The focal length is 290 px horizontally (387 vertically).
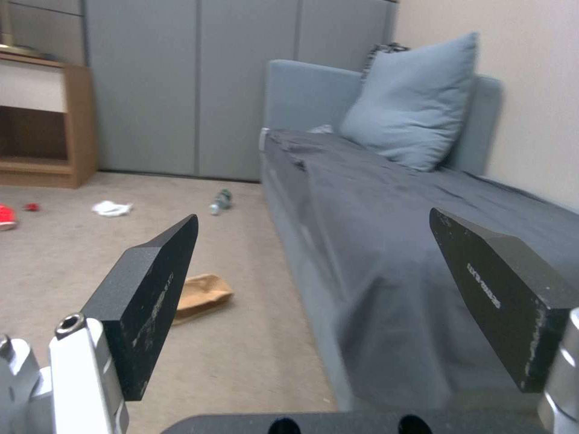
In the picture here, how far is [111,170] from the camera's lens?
62.97 inches

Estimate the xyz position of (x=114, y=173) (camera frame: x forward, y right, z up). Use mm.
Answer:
(1582, -951, 178)

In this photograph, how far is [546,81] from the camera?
2.765 ft

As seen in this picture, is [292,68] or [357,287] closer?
[357,287]

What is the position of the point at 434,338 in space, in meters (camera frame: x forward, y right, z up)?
(0.467, 0.229, -0.144)

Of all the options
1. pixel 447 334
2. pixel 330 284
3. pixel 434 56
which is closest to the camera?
pixel 447 334

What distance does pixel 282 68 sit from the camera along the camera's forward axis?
5.111 feet

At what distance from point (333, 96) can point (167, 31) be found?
35.22 inches

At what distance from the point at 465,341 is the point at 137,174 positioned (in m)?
1.651

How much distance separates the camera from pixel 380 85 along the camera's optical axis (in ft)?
4.435

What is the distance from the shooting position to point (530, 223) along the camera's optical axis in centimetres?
67.9

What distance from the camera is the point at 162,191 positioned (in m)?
1.459

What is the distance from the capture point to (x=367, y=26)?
68.26 inches

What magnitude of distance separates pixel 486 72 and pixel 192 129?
137.6cm

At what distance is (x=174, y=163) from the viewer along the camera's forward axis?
166.4 centimetres

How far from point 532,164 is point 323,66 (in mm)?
1135

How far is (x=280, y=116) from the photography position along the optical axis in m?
1.590

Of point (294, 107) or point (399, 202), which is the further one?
point (294, 107)

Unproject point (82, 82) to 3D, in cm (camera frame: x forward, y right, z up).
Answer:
(139.2, -99.2, 48.5)

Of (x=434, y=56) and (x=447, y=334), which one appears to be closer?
(x=447, y=334)

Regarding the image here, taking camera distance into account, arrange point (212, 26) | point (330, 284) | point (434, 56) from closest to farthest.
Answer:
point (330, 284) → point (434, 56) → point (212, 26)

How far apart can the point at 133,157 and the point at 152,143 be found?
0.121 meters

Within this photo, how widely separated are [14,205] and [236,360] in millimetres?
1116
